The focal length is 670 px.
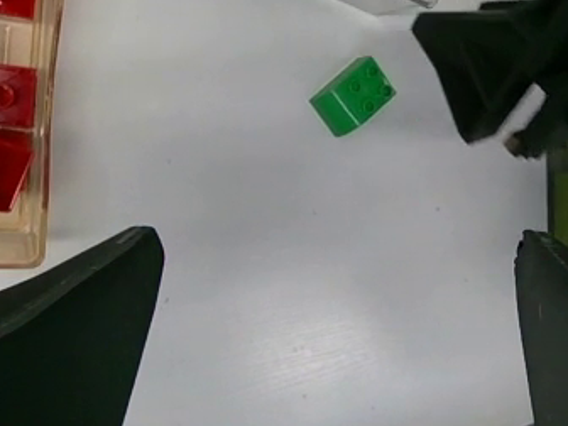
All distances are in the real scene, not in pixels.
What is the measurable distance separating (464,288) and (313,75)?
0.656 ft

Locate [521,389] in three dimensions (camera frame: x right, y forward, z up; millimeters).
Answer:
(194, 533, -144)

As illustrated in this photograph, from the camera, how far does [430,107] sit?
468mm

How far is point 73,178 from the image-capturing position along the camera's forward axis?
0.390 m

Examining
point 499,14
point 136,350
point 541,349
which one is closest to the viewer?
point 541,349

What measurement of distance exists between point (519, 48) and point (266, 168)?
0.193 meters

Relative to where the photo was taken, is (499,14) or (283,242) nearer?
(499,14)

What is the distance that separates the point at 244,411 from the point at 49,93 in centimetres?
23.6

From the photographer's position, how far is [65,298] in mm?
111

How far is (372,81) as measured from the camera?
0.427 metres

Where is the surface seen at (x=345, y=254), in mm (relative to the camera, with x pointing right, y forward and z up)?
(43, 459, -28)

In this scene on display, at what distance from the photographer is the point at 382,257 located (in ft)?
1.541

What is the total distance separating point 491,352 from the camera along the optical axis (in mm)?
517

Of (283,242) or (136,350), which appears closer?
(136,350)

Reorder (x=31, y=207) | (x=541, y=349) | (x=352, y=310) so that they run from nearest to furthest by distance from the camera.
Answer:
(x=541, y=349), (x=31, y=207), (x=352, y=310)

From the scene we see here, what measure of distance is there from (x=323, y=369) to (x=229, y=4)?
9.87 inches

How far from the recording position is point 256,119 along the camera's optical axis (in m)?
0.423

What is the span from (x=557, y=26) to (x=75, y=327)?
0.218 meters

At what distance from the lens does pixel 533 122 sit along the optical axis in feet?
0.955

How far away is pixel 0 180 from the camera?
320 mm

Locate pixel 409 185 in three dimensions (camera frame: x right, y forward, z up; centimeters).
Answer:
(9.1, 47.0, 2.0)

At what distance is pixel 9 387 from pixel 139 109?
1.038ft

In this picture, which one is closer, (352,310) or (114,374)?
(114,374)
